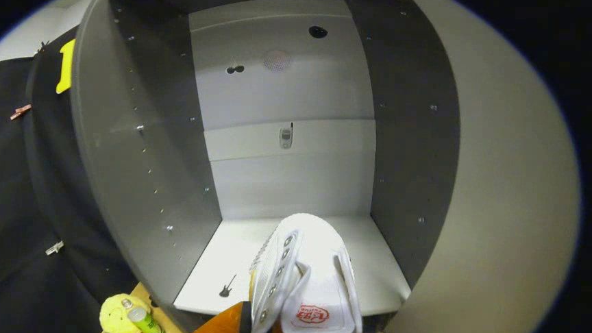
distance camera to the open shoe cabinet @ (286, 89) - 17in
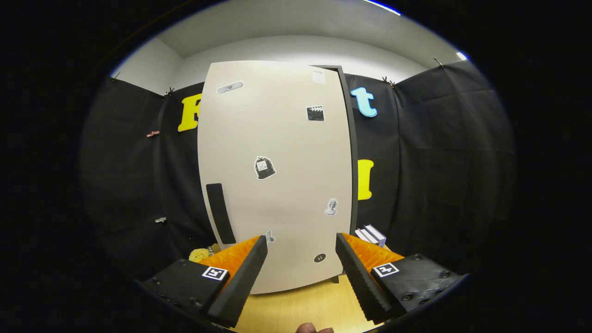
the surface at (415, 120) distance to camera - 29in
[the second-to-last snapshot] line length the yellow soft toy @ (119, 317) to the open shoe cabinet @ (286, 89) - 30in
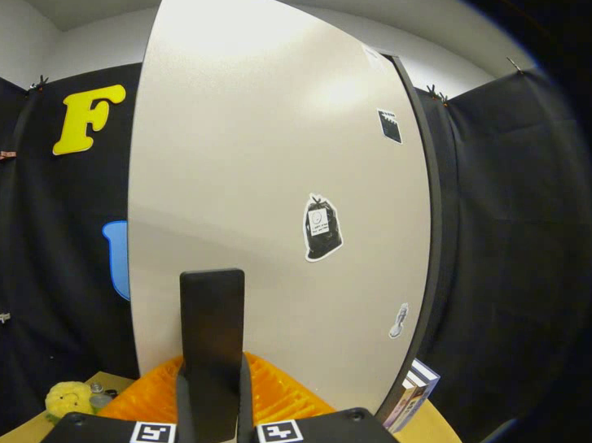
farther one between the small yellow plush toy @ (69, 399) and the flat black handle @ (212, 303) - the small yellow plush toy
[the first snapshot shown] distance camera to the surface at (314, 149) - 18in
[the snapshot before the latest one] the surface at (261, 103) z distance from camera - 10in
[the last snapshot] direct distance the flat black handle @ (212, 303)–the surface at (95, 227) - 30in
